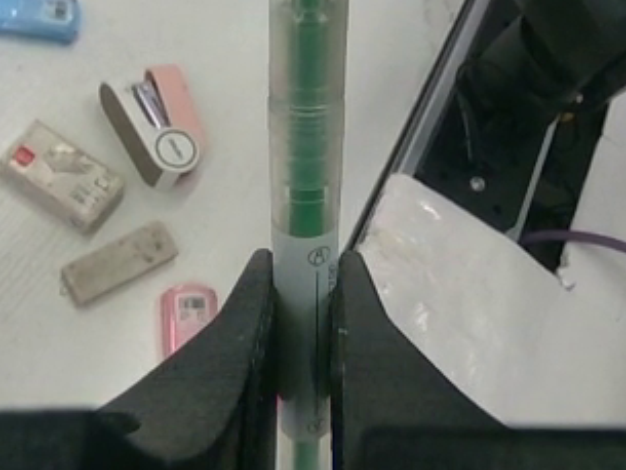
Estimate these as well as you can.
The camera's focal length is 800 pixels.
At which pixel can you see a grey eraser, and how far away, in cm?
(x=118, y=267), 38.9 cm
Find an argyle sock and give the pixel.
Not in view
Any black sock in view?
Nope
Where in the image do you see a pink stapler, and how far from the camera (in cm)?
(x=157, y=122), 41.2 cm
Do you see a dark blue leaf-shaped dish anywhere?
Nope
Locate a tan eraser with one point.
(x=60, y=175)
